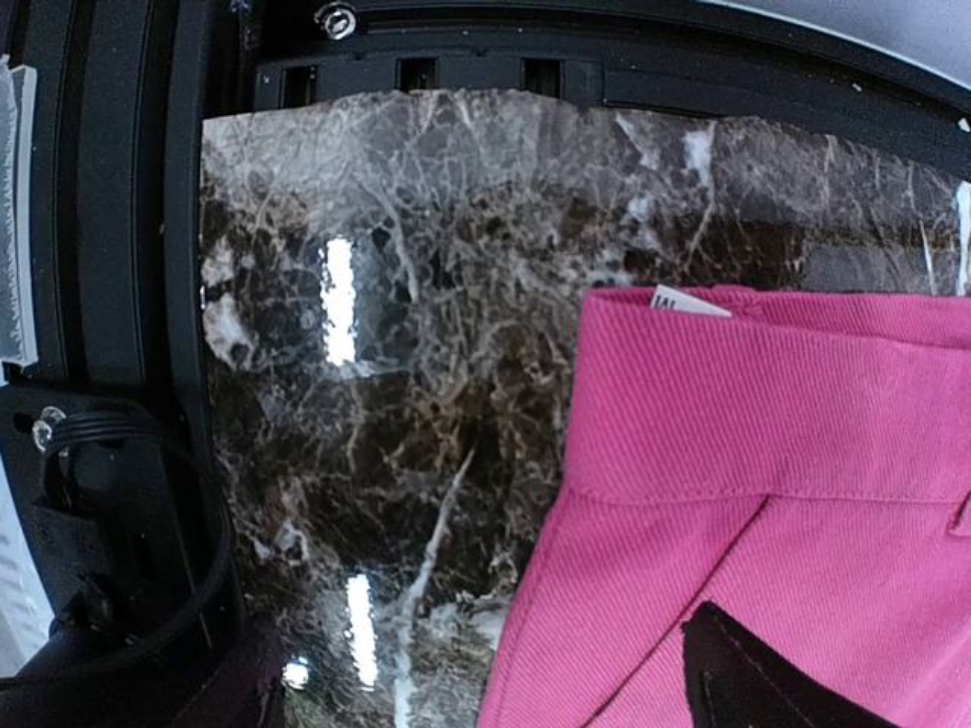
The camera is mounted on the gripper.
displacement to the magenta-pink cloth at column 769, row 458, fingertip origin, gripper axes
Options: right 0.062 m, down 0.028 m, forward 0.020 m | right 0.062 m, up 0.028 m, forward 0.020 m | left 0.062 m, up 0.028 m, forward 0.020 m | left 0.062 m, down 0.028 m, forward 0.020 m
right 0.062 m, up 0.028 m, forward 0.020 m
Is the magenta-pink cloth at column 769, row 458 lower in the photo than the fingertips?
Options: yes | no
no
